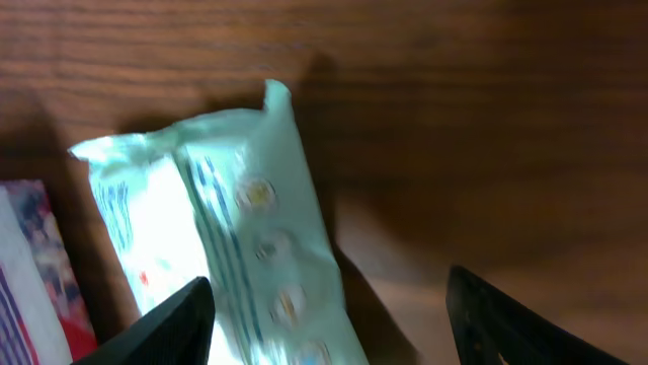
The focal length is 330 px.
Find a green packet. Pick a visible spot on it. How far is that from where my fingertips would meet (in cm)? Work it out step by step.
Where the fingertips would meet: at (320, 302), depth ≈ 9.5 cm
Green packet: at (204, 191), depth ≈ 10.2 cm
Forward = object depth - fingertip depth = 10.2 - 9.5 = 0.7 cm
Right of the fingertips ≈ -3.6 cm
Down from the fingertips ≈ -3.2 cm
Distance = sqrt(forward^2 + right^2 + down^2) = sqrt(0.7^2 + (-3.6)^2 + (-3.2)^2) = 4.9 cm
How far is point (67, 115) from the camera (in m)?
0.131
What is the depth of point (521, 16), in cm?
10.4
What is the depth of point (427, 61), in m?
0.110
